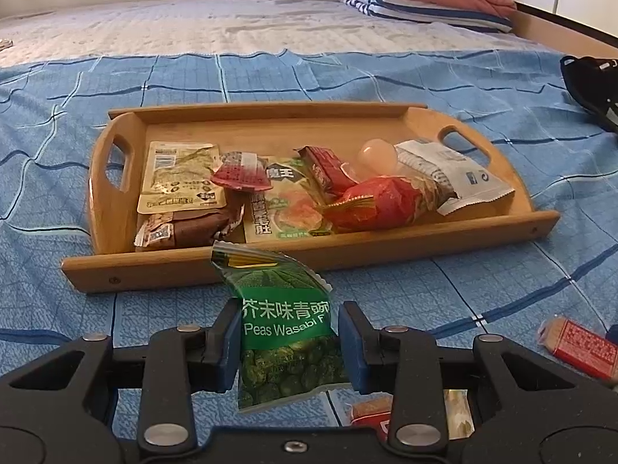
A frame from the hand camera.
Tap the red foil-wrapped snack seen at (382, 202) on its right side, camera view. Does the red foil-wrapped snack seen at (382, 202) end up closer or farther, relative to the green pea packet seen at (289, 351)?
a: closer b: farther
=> a
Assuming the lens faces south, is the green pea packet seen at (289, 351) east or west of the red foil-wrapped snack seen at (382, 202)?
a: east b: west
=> a
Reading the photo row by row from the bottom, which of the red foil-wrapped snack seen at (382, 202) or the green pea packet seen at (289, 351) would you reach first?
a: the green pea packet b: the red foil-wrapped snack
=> a
